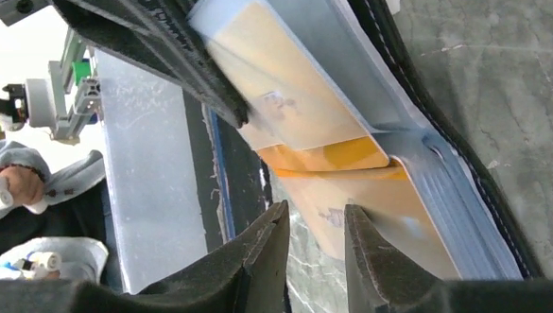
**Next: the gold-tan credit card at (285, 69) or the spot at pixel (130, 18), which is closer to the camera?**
The gold-tan credit card at (285, 69).

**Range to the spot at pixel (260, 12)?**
Approximately 102 mm.

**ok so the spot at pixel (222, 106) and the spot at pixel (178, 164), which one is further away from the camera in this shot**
The spot at pixel (178, 164).

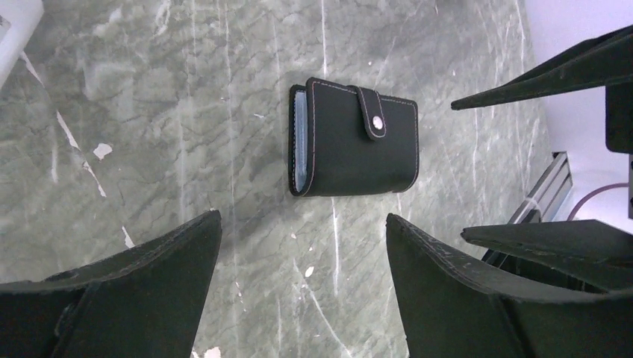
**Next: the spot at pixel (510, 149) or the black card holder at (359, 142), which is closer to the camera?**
The black card holder at (359, 142).

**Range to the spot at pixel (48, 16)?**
Approximately 139 mm.

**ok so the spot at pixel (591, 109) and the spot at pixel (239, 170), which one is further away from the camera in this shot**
The spot at pixel (591, 109).

